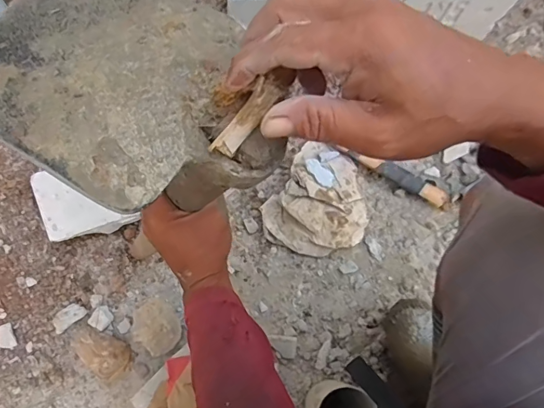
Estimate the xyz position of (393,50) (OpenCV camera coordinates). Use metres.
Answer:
(0.056, -0.073, 0.213)

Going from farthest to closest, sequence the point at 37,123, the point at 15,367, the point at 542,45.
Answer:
the point at 542,45 → the point at 15,367 → the point at 37,123

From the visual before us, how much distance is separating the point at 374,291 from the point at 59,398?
1.968ft

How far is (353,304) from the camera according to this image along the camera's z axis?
2.565 feet

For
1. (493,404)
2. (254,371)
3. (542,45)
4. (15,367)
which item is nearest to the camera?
(254,371)

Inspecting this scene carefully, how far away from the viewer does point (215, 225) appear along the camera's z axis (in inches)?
16.06

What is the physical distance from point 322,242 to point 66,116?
58.7 centimetres

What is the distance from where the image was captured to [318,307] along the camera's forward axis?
775mm

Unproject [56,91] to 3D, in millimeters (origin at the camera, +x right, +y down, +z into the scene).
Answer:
(-142, -74, 259)

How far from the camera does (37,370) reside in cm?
68.4

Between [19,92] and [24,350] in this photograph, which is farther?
[24,350]

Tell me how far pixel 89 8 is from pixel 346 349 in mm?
643

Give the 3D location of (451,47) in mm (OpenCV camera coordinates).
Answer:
(87, -77, 226)

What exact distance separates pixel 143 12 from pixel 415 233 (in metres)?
0.689

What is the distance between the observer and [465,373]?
0.431 meters

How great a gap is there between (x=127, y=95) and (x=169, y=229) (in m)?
0.161

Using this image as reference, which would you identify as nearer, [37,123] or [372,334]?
[37,123]

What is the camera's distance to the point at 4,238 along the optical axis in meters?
0.706

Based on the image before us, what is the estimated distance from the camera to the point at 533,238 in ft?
1.231

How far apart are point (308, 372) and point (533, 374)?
1.277 ft

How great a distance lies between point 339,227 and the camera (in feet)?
2.582

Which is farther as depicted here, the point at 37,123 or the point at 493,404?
the point at 493,404

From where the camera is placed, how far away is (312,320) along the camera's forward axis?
76.5 centimetres
